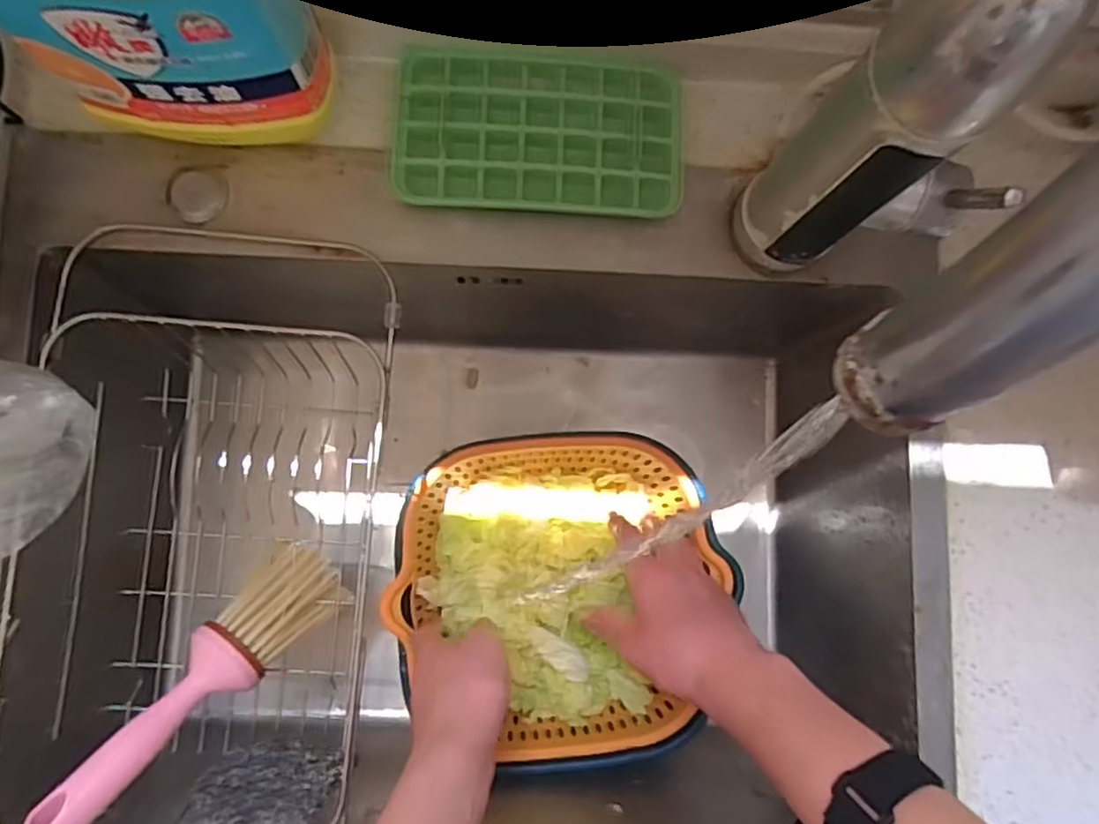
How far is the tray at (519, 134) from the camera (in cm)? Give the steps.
Opposite edges: (394, 125), (680, 142)
Physical size ≈ 18.2 cm
Size in the image = √((680 − 394)² + (142 − 125)²) = 287 px
Focal length ≈ 680 px
Distance = focal length × physical size / size in the image = 680 × 18.2 / 287 = 43.1 cm
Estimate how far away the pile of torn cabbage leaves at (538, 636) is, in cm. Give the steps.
Opposite edges: (533, 485), (533, 720)
Physical size ≈ 18.9 cm
Size in the image = 720 − 485 = 235 px
Distance = focal length × physical size / size in the image = 680 × 18.9 / 235 = 54.7 cm
